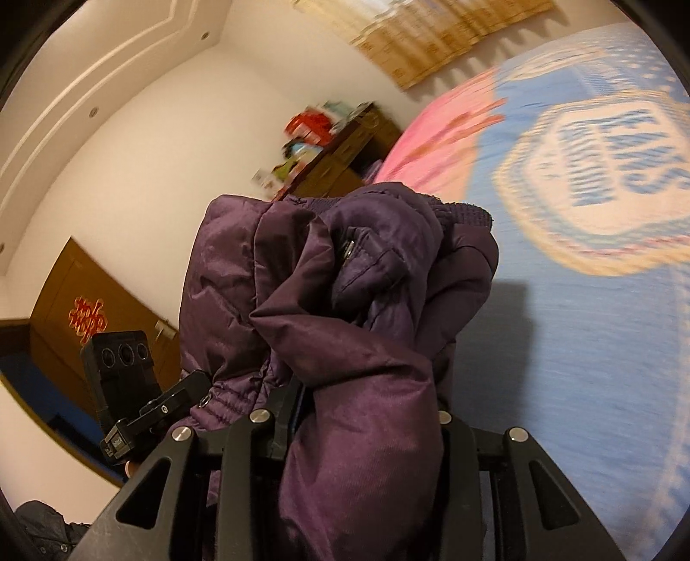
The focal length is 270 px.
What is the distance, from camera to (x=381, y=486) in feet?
0.166

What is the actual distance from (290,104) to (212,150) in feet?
3.021

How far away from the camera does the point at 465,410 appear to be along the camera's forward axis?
18.4 cm

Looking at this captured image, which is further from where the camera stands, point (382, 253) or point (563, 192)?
point (563, 192)

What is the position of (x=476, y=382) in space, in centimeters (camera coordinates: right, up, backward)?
(10.4, -6.8, -19.1)

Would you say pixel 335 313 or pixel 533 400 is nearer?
pixel 335 313

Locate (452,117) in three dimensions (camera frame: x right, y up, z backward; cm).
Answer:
(30.5, 52.7, -60.4)

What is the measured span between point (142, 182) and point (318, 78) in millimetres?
1717

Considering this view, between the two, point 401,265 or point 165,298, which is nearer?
point 401,265

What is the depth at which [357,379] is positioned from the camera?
0.076m

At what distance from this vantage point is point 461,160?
1.351 feet

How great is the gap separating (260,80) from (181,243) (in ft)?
5.846

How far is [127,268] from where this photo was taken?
138.7 cm

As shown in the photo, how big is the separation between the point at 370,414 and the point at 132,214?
2134mm

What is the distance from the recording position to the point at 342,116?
194.8cm

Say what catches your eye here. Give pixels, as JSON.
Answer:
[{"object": "cream badge", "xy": [593, 212]}]

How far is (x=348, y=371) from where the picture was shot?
7.7 centimetres

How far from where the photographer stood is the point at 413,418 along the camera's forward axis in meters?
0.063
